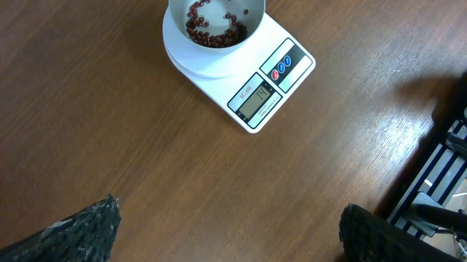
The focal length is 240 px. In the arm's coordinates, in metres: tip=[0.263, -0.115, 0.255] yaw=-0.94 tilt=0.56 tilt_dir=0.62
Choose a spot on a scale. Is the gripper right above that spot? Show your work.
Scale: at (250, 77)
Where the gripper would land: (231, 172)
Gap right in the image ≈ 0.027 m
Gap up in the image ≈ 0.140 m
Image right, in the arm's axes = (cos(yaw), sin(yaw)) = (cos(-0.94), sin(-0.94)) = (0.590, -0.808)
Image up, in the arm's axes = (-sin(yaw), cos(yaw)) = (0.808, 0.590)
Move = gap right × image right + gap up × image up = 0.027 × (0.590, -0.808) + 0.140 × (0.808, 0.590) = (0.129, 0.061) m
New position = tip + move = (0.263, -0.115) + (0.129, 0.061) = (0.392, -0.054) m
Length of the move = √(0.129² + 0.061²) = 0.143 m
Lined up (within 0.02 m)? 0.143 ≥ 0.02, so no
